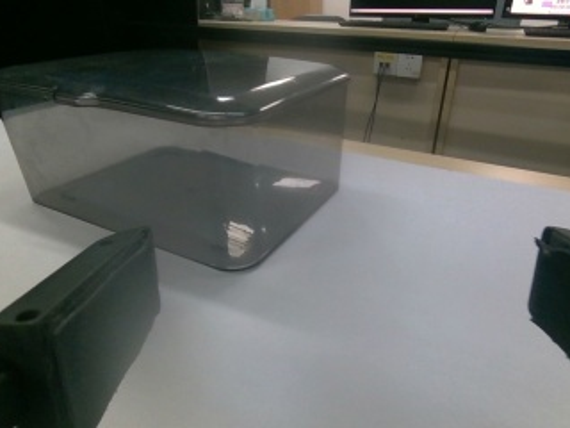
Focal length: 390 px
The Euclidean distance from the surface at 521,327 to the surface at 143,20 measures 1.51 metres.
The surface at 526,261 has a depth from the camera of 0.25 metres.
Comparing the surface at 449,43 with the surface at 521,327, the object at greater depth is the surface at 449,43.
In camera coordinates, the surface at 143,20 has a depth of 1.37 metres.
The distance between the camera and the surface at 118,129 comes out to 0.23 metres.
